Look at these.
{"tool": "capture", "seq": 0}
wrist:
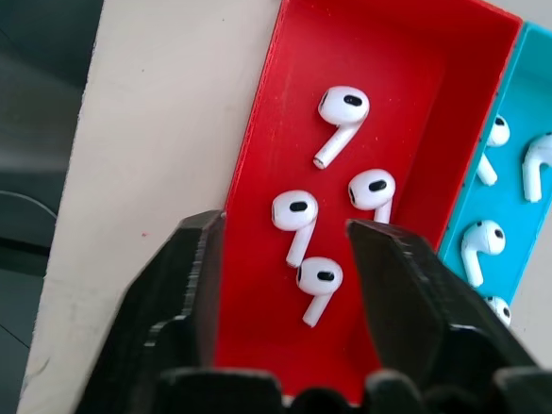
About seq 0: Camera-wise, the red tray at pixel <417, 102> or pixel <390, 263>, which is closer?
pixel <390, 263>
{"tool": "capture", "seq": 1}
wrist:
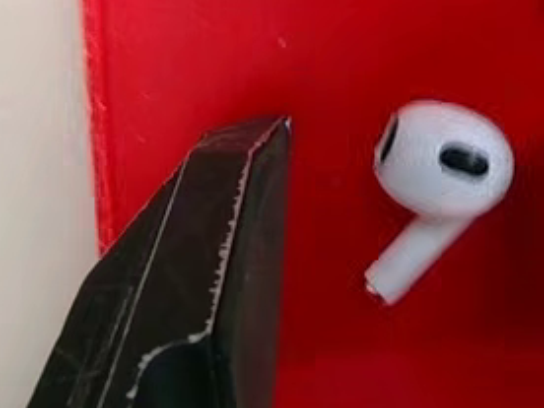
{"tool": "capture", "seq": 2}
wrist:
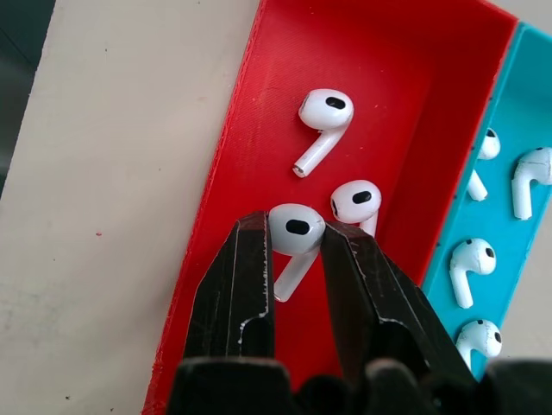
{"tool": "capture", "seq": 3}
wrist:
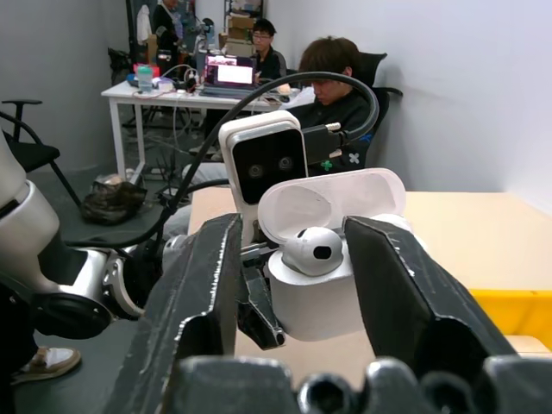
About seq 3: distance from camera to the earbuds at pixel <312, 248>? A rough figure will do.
approximately 120 mm
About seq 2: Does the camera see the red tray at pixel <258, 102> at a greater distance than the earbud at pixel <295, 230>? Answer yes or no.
yes
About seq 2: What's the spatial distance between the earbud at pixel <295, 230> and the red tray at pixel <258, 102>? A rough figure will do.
approximately 51 mm
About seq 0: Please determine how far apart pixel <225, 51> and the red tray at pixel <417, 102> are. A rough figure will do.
approximately 80 mm
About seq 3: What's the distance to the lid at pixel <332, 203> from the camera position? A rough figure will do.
approximately 150 mm
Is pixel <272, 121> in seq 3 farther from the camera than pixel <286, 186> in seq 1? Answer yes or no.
yes
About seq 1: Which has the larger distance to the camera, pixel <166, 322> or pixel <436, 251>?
pixel <436, 251>
